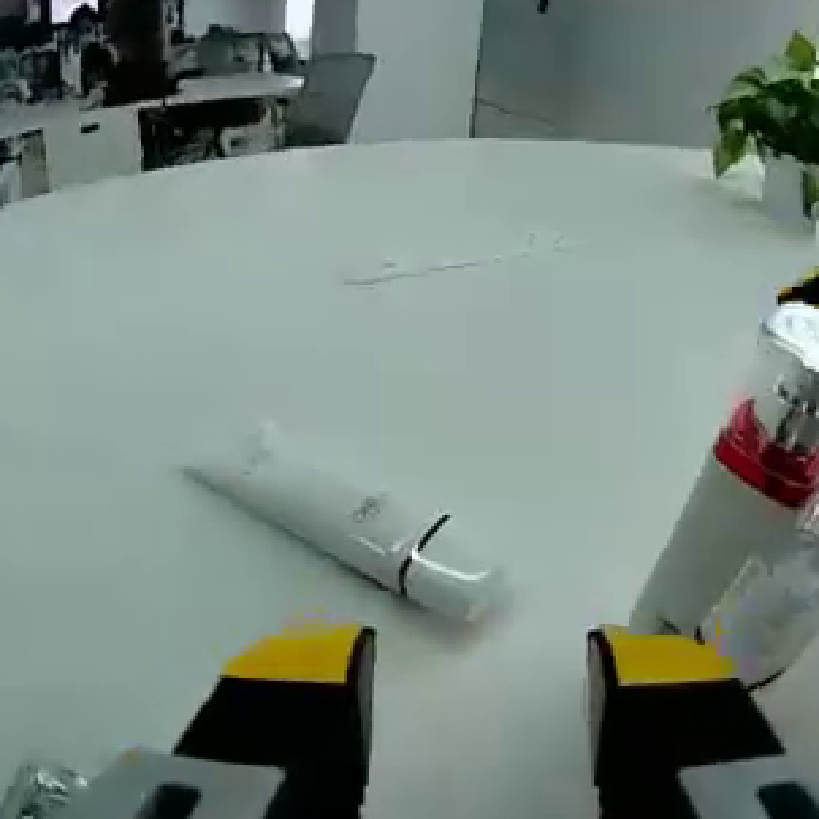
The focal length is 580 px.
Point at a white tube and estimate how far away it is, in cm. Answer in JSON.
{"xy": [386, 538], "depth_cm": 24.7}
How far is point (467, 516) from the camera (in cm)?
29.9
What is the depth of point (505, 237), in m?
0.67
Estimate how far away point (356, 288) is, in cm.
51.2
